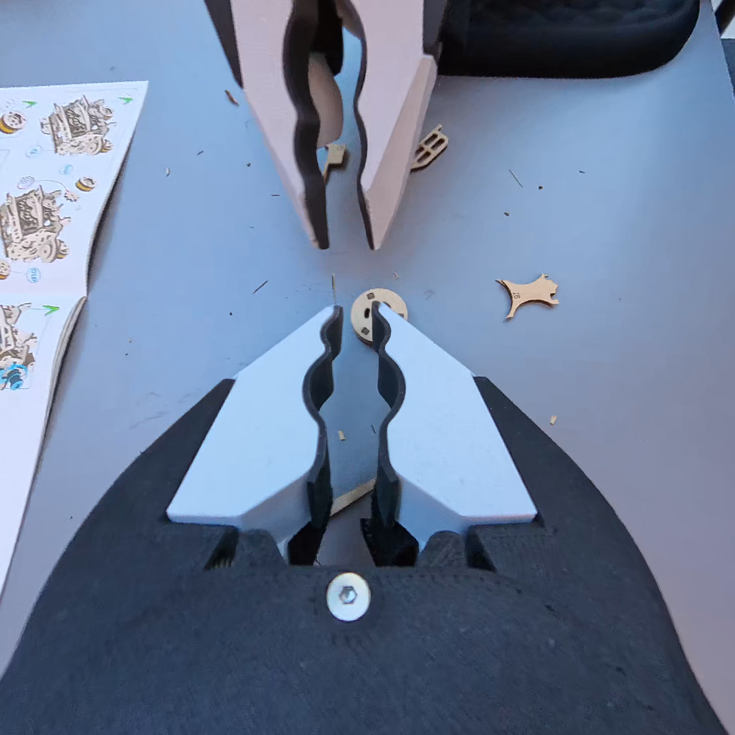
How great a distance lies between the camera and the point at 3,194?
0.665ft

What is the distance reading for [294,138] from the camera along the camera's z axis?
0.431 feet

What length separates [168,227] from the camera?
0.195 meters

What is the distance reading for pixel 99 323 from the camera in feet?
0.604

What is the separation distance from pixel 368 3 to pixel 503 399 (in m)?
0.126

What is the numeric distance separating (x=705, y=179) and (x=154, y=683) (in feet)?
0.884

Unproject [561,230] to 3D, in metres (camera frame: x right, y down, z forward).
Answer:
(0.096, -0.069, 0.179)

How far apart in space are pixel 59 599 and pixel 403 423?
0.209 ft

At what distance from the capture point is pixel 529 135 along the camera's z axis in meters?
0.194

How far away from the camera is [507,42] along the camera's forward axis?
0.623 feet

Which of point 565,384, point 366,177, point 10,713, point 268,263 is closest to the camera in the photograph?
point 10,713

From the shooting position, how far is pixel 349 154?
0.199 m

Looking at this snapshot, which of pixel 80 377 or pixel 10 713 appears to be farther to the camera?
pixel 80 377

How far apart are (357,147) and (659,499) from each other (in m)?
0.219

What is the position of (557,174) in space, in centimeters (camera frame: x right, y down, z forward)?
(9.9, -10.2, 18.7)

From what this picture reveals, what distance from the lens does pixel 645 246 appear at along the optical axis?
0.174 metres

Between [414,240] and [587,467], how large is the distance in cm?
12.7

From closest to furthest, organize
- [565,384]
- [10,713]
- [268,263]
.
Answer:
[10,713]
[565,384]
[268,263]

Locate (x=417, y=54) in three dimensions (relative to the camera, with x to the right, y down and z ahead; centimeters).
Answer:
(1.6, -9.8, 10.8)

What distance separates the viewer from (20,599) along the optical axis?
6.13 inches

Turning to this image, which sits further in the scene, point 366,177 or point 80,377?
point 80,377

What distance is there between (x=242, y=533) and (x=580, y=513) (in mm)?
59

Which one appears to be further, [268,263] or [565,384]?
[268,263]
